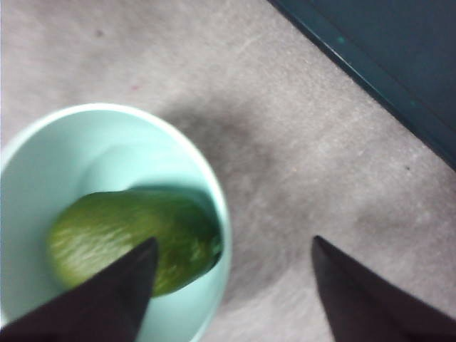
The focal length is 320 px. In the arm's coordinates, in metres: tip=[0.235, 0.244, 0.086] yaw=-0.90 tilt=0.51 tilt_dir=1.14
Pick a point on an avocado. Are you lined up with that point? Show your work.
Avocado: pixel (125, 239)
Going straight down, the gripper lands at: (260, 231)
Gap right in the image ≈ -0.051 m
Gap up in the image ≈ 0.001 m
Image right, in the arm's axes = (cos(yaw), sin(yaw)) = (cos(-0.90), sin(-0.90)) = (0.622, -0.783)
Image up, in the arm's axes = (-sin(yaw), cos(yaw)) = (0.783, 0.622)
Move = gap right × image right + gap up × image up = -0.051 × (0.622, -0.783) + 0.001 × (0.783, 0.622) = (-0.031, 0.041) m
New position = tip + move = (0.235, 0.244) + (-0.031, 0.041) = (0.204, 0.285) m
Distance to move = √((-0.031)² + 0.041²) = 0.051 m
Lined up (within 0.02 m)? 0.051 ≥ 0.02, so no
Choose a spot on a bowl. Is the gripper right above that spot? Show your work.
Bowl: pixel (214, 185)
Going straight down, the gripper lands at: (260, 231)
Gap right in the image ≈ -0.011 m
Gap up in the image ≈ 0.024 m
Image right, in the arm's axes = (cos(yaw), sin(yaw)) = (cos(-0.90), sin(-0.90)) = (0.622, -0.783)
Image up, in the arm's axes = (-sin(yaw), cos(yaw)) = (0.783, 0.622)
Move = gap right × image right + gap up × image up = -0.011 × (0.622, -0.783) + 0.024 × (0.783, 0.622) = (0.012, 0.024) m
New position = tip + move = (0.235, 0.244) + (0.012, 0.024) = (0.247, 0.268) m
Distance to move = √(0.012² + 0.024²) = 0.027 m
Lined up (within 0.02 m)? 0.027 ≥ 0.02, so no
